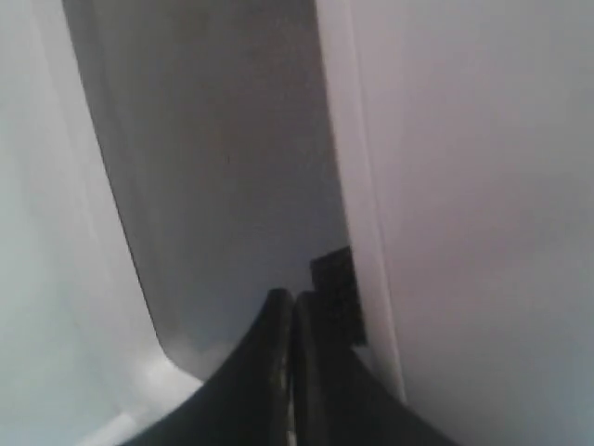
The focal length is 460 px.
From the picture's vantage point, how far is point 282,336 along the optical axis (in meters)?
0.09

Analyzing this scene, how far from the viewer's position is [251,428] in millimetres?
62

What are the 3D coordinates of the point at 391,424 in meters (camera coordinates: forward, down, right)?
(0.065, 0.031, 0.013)

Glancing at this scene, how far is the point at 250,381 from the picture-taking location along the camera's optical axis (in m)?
0.08

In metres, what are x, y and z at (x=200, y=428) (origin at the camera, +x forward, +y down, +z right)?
(0.061, 0.030, -0.013)

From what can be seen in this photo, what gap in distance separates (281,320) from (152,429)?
0.139 feet

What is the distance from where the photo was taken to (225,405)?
0.07 m

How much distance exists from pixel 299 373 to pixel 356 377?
1.8 cm

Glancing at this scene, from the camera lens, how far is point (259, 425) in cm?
6.3

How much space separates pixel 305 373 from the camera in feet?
0.27

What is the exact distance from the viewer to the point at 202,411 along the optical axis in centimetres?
6.6

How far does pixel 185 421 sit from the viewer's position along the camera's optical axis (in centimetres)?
6.3

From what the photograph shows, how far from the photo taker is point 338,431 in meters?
0.06

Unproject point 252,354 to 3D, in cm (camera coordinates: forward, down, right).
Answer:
(8.5, 2.8, -0.8)
